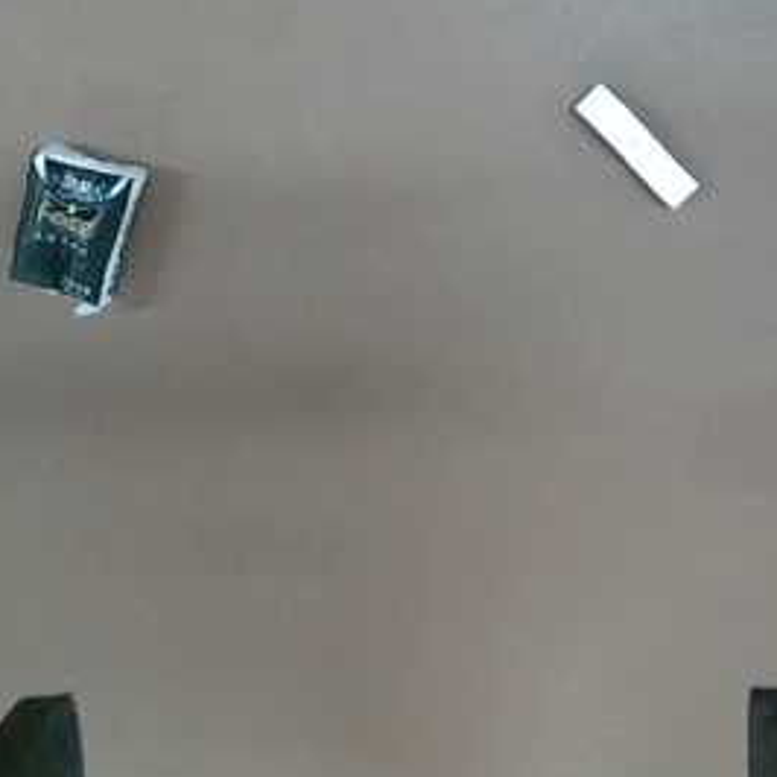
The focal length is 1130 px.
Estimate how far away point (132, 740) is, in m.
0.686
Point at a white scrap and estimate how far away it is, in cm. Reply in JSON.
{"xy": [597, 106], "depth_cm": 58.4}
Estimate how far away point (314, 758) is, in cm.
68.7
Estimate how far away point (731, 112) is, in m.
0.591
